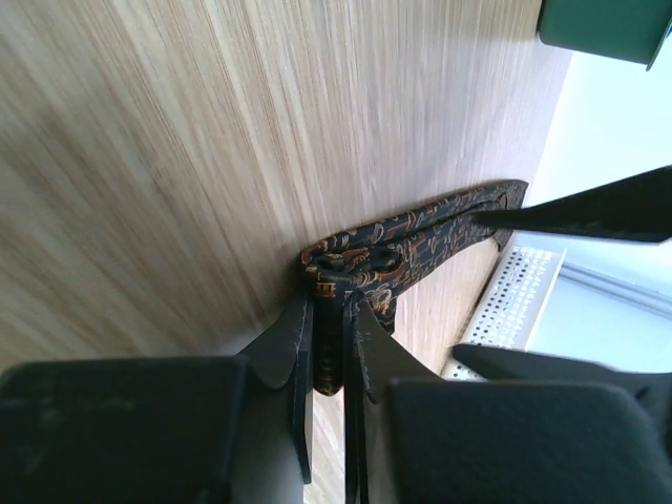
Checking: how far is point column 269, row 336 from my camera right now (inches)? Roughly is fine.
4 inches
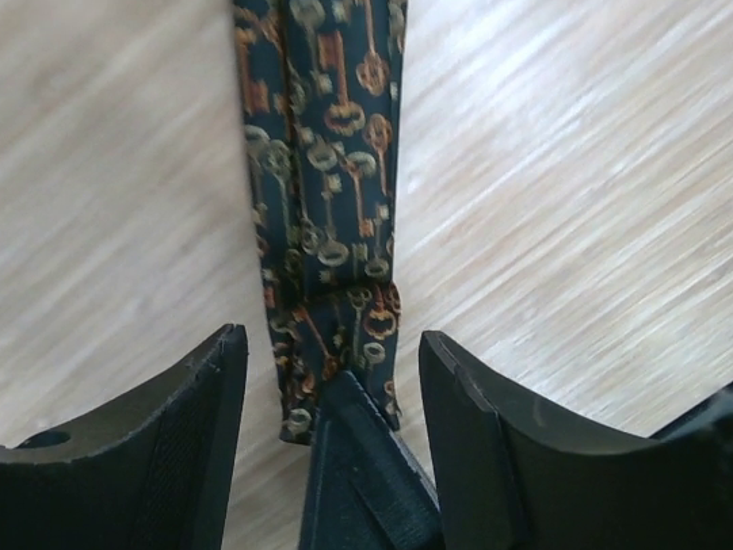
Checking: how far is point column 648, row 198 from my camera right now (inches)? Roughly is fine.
9 inches
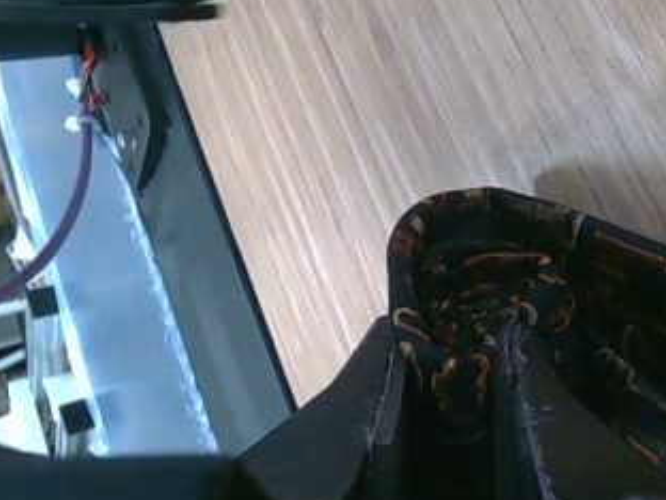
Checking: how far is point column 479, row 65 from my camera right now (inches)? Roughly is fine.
7 inches
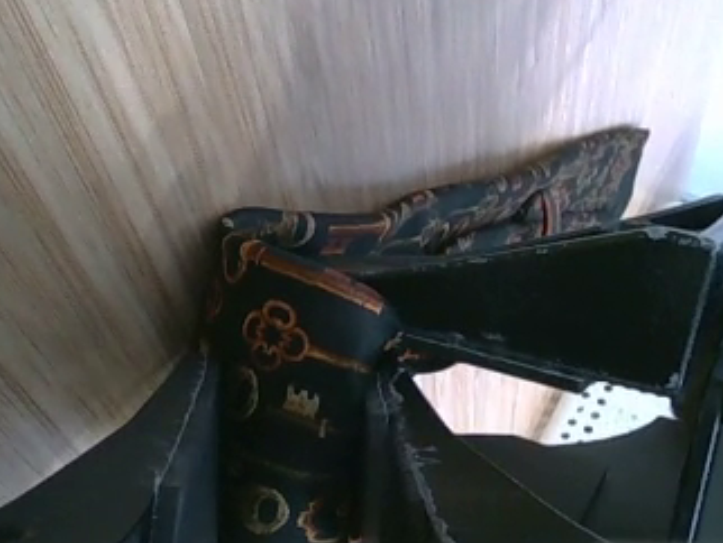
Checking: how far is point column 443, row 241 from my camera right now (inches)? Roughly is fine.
9 inches
